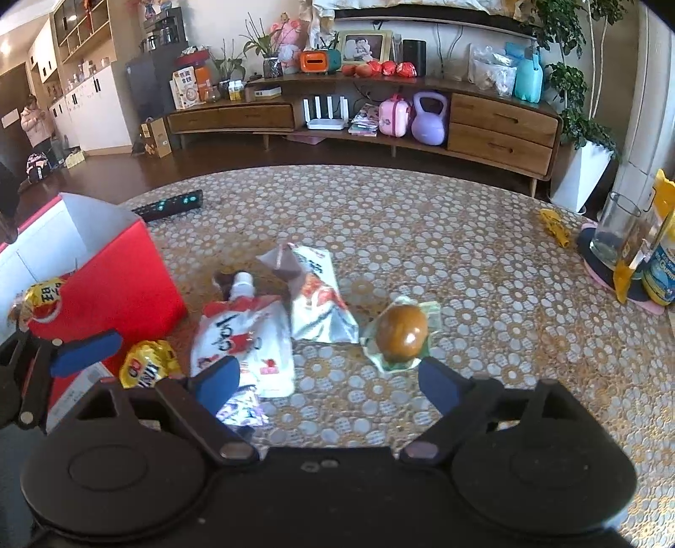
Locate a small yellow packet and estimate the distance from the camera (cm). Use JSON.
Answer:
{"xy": [148, 365], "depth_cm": 20.0}

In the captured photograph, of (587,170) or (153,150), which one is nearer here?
(587,170)

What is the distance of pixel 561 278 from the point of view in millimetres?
277

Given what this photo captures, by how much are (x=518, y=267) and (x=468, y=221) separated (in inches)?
3.61

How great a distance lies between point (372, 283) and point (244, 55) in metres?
2.218

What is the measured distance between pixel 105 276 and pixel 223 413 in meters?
0.130

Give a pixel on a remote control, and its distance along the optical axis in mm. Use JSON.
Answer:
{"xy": [169, 207], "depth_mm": 409}

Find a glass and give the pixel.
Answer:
[616,232]

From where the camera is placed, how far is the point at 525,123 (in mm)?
1031

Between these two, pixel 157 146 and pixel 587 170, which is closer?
pixel 587 170

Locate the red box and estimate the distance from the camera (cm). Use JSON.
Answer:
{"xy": [127, 287], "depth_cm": 20.8}

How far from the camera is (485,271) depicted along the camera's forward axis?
29.2 centimetres

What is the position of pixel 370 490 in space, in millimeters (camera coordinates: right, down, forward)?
(7, 36, 47)

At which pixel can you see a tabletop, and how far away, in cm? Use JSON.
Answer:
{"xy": [485, 270], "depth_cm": 29.3}

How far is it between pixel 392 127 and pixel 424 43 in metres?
0.529

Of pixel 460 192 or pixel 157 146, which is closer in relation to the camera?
pixel 460 192

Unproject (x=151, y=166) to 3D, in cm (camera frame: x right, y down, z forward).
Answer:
(-137.3, -92.6, 200.8)

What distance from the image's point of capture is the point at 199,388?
92 millimetres

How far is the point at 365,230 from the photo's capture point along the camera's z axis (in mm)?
350

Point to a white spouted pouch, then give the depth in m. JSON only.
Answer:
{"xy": [243, 333], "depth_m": 0.217}

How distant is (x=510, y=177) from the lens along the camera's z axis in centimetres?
138.9

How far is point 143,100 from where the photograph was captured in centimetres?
190.5

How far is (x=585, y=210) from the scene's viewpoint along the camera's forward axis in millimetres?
1169
